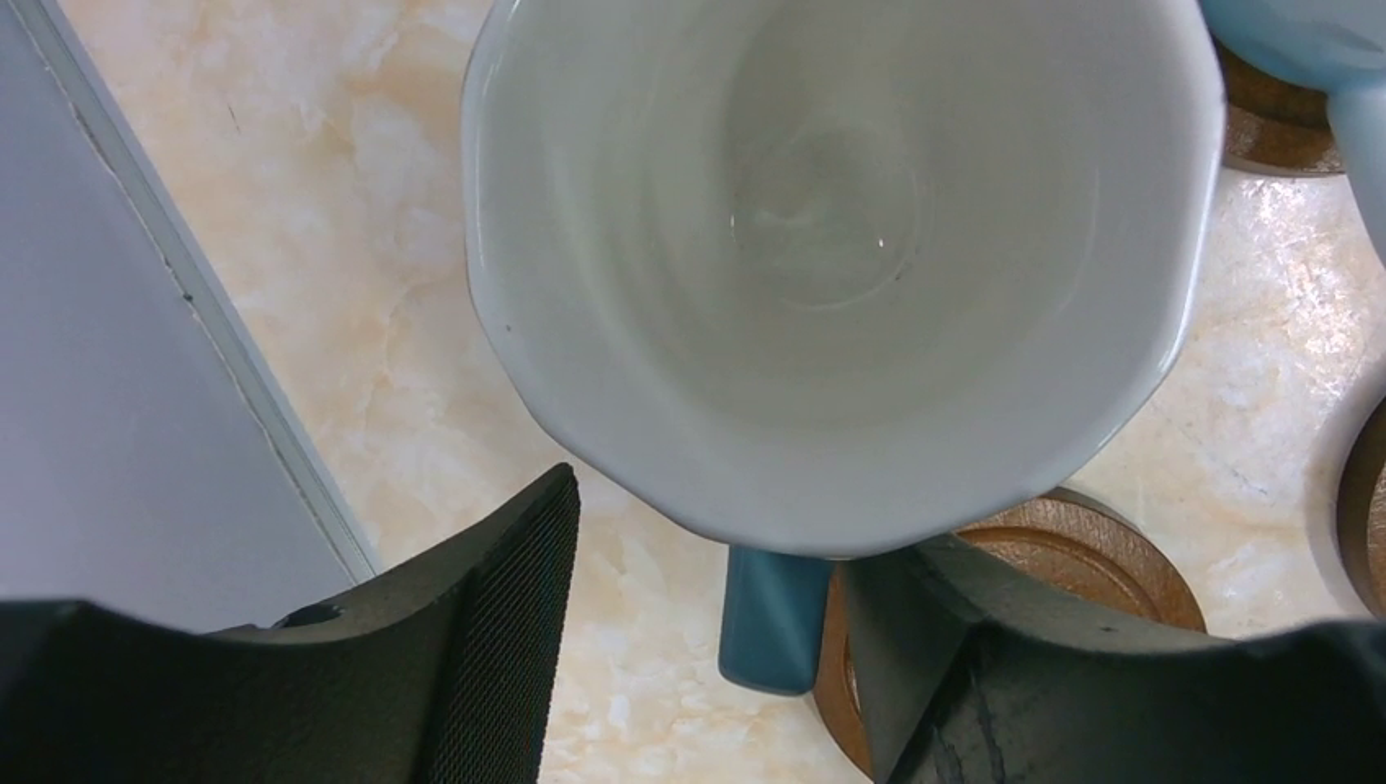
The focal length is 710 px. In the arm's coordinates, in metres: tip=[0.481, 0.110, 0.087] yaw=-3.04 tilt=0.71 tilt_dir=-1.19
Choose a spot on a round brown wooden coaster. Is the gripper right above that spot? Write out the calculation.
Round brown wooden coaster: pixel (1063, 556)
Where the gripper would land: (752, 419)
Offset right in the image ≈ 0.087 m
Offset up in the image ≈ -0.032 m
Image right, in the arm's axes = (cos(yaw), sin(yaw)) = (cos(-3.04), sin(-3.04)) = (-0.995, -0.101)
Image up, in the arm's axes = (-sin(yaw), cos(yaw)) = (0.101, -0.995)
Move = offset right × image right + offset up × image up = 0.087 × (-0.995, -0.101) + (-0.032) × (0.101, -0.995) = (-0.090, 0.023) m
New position = tip + move = (0.481, 0.110) + (-0.090, 0.023) = (0.391, 0.133) m
Length of the move = √((-0.090)² + 0.023²) = 0.093 m
Lined up (within 0.02 m)? 0.093 ≥ 0.02, so no
